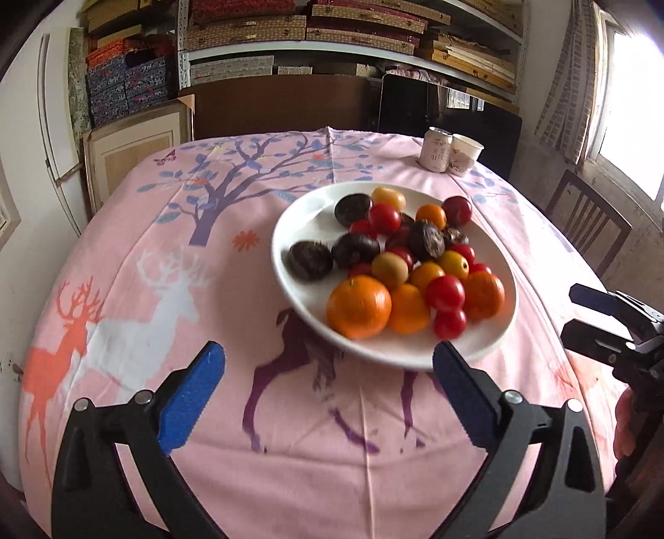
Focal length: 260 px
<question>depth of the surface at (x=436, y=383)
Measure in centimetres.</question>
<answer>It's 17.8 centimetres away.</answer>
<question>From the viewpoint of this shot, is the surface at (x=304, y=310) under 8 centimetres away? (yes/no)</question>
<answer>No.</answer>
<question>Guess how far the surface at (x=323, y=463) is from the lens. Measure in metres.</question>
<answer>It's 0.134 metres away.</answer>
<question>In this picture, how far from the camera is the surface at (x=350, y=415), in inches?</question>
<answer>6.3 inches, roughly.</answer>
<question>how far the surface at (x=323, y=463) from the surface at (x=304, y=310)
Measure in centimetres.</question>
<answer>It comes to 10.8 centimetres.</answer>
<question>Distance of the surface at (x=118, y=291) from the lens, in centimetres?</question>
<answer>Roughly 20.2 centimetres.</answer>
